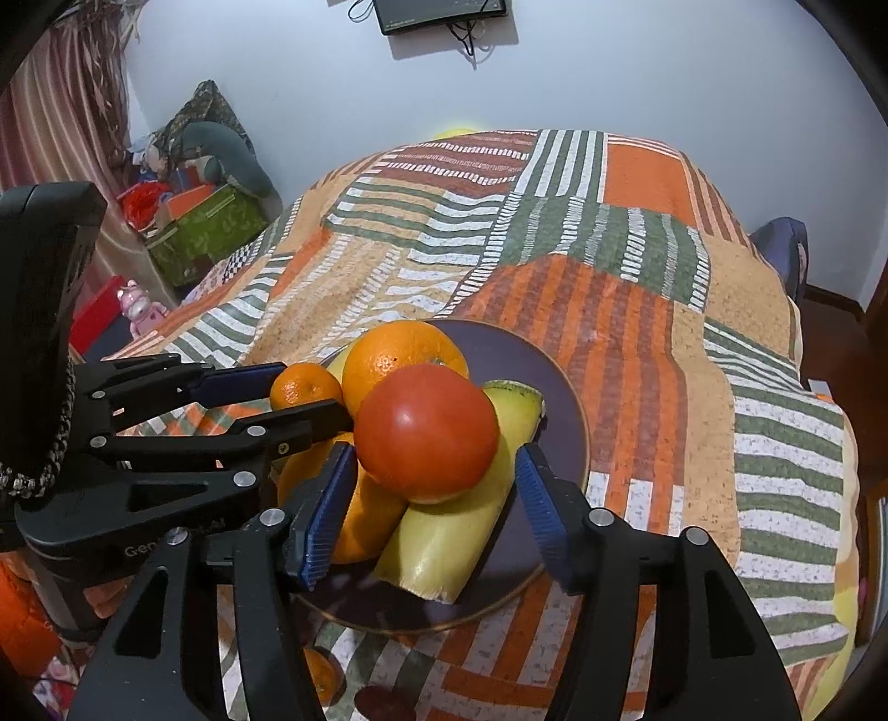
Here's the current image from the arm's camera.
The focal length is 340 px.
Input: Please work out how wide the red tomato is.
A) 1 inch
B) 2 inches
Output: B
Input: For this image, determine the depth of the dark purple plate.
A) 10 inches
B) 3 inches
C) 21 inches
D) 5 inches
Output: D
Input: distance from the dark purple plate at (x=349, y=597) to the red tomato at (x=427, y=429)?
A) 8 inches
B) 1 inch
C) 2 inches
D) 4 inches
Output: D
